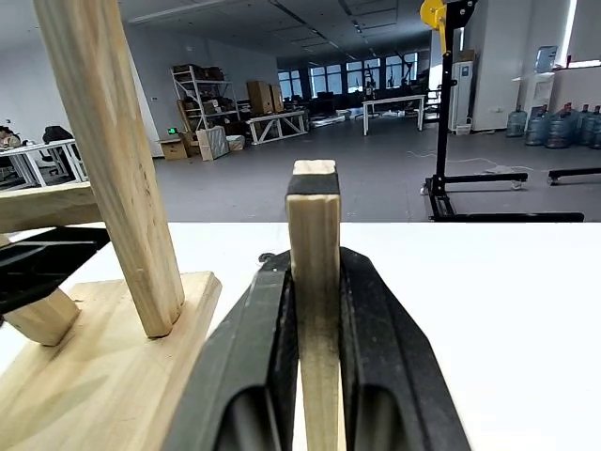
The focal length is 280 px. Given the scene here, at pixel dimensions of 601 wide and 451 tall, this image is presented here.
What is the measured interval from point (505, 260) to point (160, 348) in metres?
0.397

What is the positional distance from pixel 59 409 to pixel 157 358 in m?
0.064

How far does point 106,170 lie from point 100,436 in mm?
153

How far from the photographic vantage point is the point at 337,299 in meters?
0.079

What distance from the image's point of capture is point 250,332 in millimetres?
61

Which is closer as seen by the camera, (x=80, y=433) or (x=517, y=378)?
(x=80, y=433)

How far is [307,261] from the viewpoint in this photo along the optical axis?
0.074 metres

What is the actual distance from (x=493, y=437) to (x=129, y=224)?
0.901ft

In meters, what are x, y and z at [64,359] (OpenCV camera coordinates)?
(-0.193, 0.094, 0.223)

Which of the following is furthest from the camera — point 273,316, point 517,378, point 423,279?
point 423,279

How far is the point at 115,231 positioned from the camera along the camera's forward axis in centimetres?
17.2

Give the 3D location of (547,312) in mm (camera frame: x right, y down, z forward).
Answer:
(235, 72, 284)

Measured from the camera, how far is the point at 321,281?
7.7 cm

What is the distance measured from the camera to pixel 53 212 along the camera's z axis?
180 mm

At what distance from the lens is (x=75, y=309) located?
260 millimetres

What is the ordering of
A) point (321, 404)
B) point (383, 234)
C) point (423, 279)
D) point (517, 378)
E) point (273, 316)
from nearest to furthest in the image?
point (273, 316) < point (321, 404) < point (517, 378) < point (423, 279) < point (383, 234)

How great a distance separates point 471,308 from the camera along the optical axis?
301 millimetres

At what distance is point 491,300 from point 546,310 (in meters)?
0.048

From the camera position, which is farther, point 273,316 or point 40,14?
point 40,14

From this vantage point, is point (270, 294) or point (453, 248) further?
point (453, 248)

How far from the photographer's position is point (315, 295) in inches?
3.09

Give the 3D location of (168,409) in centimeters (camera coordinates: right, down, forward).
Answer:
(-8.7, 10.4, 17.5)

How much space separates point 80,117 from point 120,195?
0.140 feet
